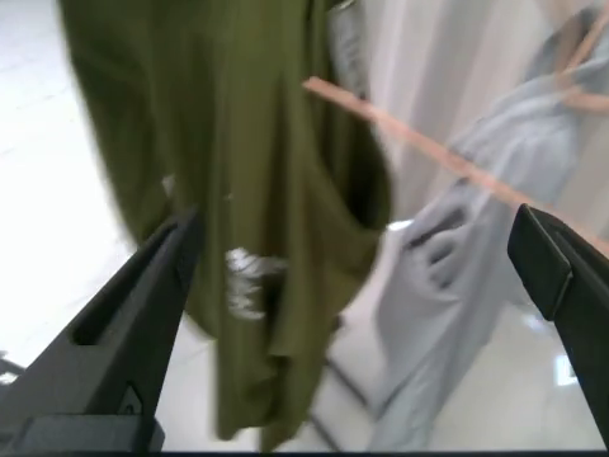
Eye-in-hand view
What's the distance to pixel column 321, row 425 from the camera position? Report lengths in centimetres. Approximately 109.0 centimetres
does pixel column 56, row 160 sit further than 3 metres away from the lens Nope
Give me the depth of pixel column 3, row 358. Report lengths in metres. Approximately 1.132 metres
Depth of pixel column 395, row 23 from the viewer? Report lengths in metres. Approximately 1.338 metres
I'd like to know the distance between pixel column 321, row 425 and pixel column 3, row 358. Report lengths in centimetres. Approximately 88.0 centimetres
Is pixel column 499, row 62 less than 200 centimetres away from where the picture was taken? Yep
